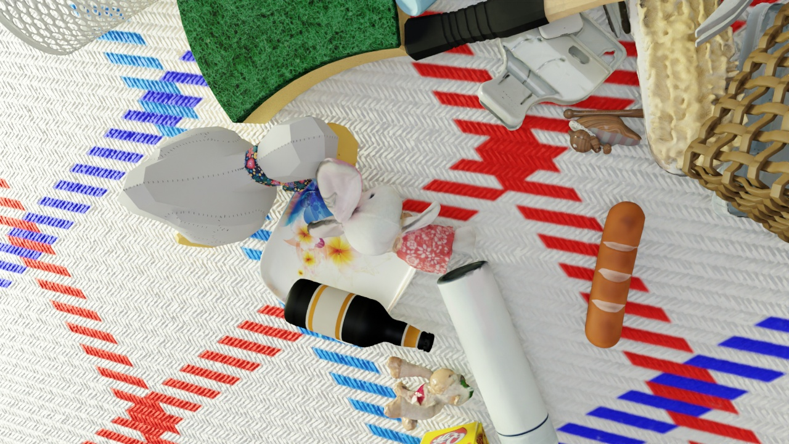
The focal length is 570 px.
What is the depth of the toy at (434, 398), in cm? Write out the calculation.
Opposite edges: (394, 391), (473, 391)
Actual size ≈ 9.6 cm
Size in pixels = 473 − 394 = 79 px
Distance = focal length × actual size ÷ size in pixels = 570 × 9.6 ÷ 79 = 69.3 cm
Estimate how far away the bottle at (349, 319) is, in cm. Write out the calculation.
Opposite edges: (287, 299), (433, 343)
Actual size ≈ 18.5 cm
Size in pixels = √((433 − 287)² + (343 − 299)²) = 152 px
Distance = focal length × actual size ÷ size in pixels = 570 × 18.5 ÷ 152 = 69.4 cm
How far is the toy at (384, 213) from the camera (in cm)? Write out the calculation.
Opposite edges: (318, 189), (473, 246)
Actual size ≈ 18.6 cm
Size in pixels = √((473 − 318)² + (246 − 189)²) = 165 px
Distance = focal length × actual size ÷ size in pixels = 570 × 18.6 ÷ 165 = 64.3 cm
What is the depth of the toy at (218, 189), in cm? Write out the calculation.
Opposite edges: (119, 200), (343, 145)
Actual size ≈ 26.5 cm
Size in pixels = √((343 − 119)² + (200 − 145)²) = 231 px
Distance = focal length × actual size ÷ size in pixels = 570 × 26.5 ÷ 231 = 65.4 cm
